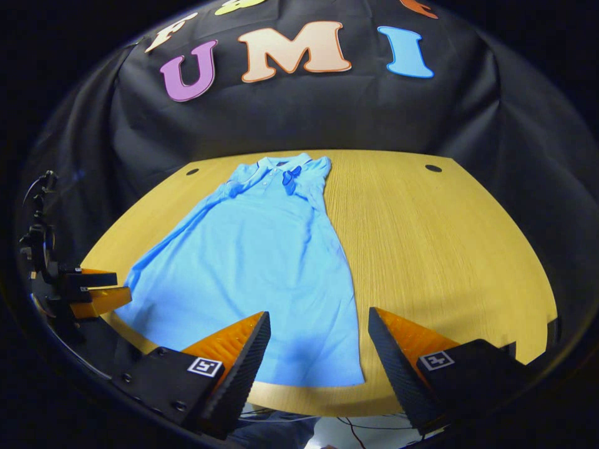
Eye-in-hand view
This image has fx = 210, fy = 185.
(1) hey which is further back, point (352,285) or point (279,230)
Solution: point (279,230)
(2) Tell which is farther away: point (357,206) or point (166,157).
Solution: point (166,157)
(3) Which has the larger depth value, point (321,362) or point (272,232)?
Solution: point (272,232)
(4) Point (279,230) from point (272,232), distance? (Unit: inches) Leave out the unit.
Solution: 0.5
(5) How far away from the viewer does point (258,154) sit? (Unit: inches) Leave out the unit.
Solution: 27.6
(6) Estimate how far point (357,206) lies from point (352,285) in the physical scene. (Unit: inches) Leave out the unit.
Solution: 7.5
